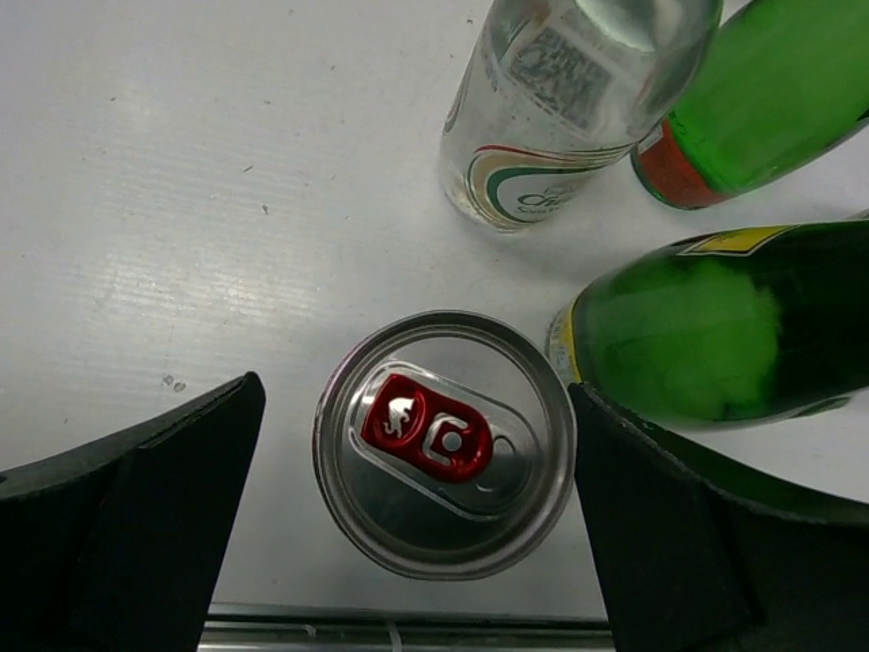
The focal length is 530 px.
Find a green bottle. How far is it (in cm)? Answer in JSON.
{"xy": [731, 326], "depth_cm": 14.5}
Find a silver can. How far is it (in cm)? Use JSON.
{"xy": [444, 424], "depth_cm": 10.0}
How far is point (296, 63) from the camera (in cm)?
24.5
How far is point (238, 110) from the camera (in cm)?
23.6
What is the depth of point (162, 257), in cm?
22.1
